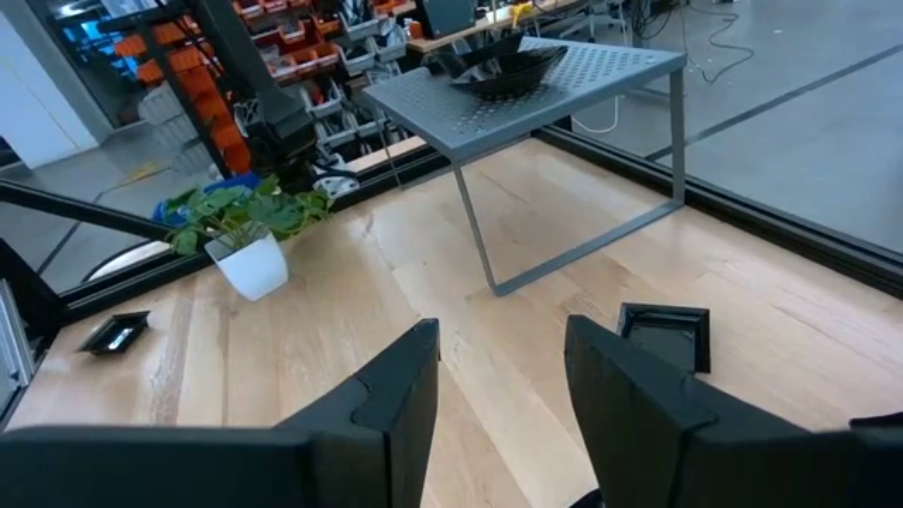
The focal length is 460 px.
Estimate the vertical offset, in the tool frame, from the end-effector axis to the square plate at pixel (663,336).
Should be 11.9 cm down.

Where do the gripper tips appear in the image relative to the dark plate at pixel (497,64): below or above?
The gripper tips appear below the dark plate at pixel (497,64) in the image.

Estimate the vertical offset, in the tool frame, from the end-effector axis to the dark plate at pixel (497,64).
Should be 7.5 cm up.

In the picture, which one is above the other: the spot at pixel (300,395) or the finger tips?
In the picture, the finger tips are above the spot at pixel (300,395).

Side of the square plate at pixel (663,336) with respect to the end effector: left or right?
For the square plate at pixel (663,336), it's right.

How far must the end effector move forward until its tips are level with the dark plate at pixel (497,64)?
36.2 cm or so.

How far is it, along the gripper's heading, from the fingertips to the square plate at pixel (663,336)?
20.2 cm along the approach axis.

